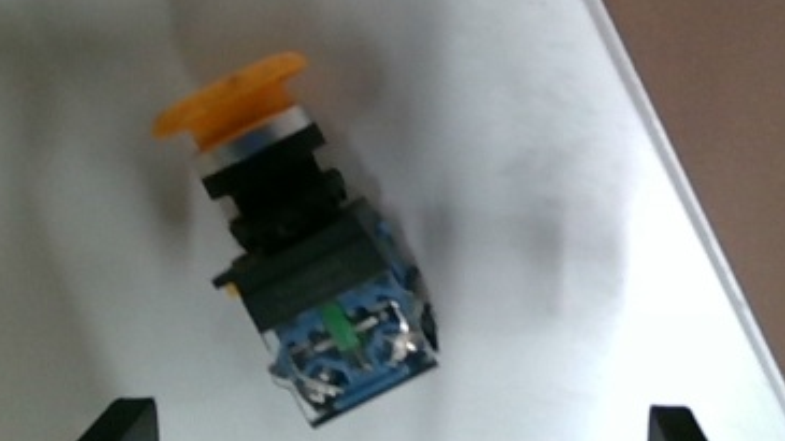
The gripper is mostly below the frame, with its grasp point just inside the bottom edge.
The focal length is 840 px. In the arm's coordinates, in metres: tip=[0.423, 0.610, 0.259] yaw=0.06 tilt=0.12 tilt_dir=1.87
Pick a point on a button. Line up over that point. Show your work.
Button: at (289, 239)
Where the gripper would land: (419, 386)
Gap right in the image ~ -0.029 m
Gap up in the image ~ 0.033 m
Image right, in the arm's axes = (cos(yaw), sin(yaw)) = (cos(0.06), sin(0.06)) = (0.998, 0.060)
Image up, in the arm's axes = (-sin(yaw), cos(yaw)) = (-0.060, 0.998)
Move = gap right * image right + gap up * image up = -0.029 * (0.998, 0.060) + 0.033 * (-0.060, 0.998) = (-0.031, 0.031) m
Goal = tip + move = (0.423, 0.610) + (-0.031, 0.031) = (0.392, 0.641) m
Distance to move = sqrt((-0.031)**2 + 0.031**2) = 0.044 m
Lined up before the move (within 0.02 m)? 0.044 >= 0.02, so no
